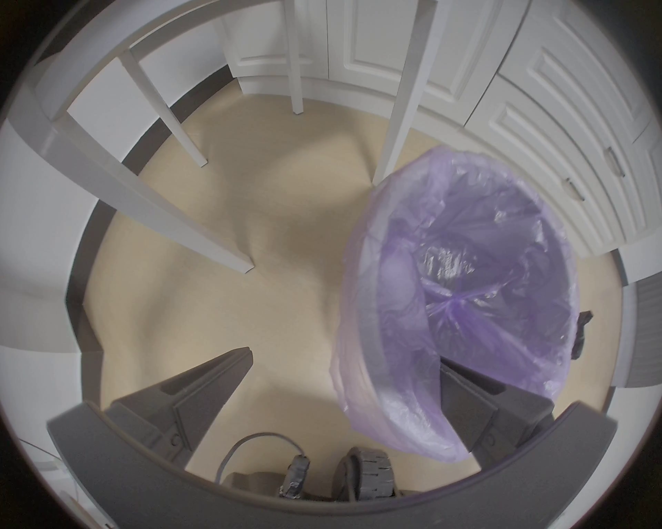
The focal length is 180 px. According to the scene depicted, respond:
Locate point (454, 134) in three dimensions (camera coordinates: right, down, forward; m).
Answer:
(0.355, -0.375, 0.371)

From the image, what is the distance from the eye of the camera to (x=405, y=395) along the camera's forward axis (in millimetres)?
73

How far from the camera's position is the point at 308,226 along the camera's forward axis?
35.7 centimetres

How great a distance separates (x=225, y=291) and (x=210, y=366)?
30.8 centimetres

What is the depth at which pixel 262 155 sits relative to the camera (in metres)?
0.41

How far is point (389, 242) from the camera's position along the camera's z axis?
0.10 meters

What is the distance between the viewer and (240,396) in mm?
279

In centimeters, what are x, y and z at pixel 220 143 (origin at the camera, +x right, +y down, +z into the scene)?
(-34.1, -37.8, 42.9)

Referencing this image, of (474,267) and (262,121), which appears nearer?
(474,267)

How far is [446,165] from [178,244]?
52.0cm

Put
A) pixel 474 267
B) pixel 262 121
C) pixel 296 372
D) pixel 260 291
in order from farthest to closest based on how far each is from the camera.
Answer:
pixel 262 121 → pixel 260 291 → pixel 296 372 → pixel 474 267

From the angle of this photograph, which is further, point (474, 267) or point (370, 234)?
point (474, 267)

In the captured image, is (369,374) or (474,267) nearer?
(369,374)

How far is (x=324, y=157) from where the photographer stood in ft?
1.32

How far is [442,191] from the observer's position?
12.2 centimetres

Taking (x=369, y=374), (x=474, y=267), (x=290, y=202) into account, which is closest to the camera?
(x=369, y=374)

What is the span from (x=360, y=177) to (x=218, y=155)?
416 millimetres

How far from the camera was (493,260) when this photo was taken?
0.17 metres

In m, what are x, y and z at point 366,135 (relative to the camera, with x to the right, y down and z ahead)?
(0.099, -0.361, 0.421)

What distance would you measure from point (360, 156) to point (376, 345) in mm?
451

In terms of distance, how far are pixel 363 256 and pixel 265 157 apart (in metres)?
0.46

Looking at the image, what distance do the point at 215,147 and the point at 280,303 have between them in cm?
51.6

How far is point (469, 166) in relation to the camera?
0.12 meters
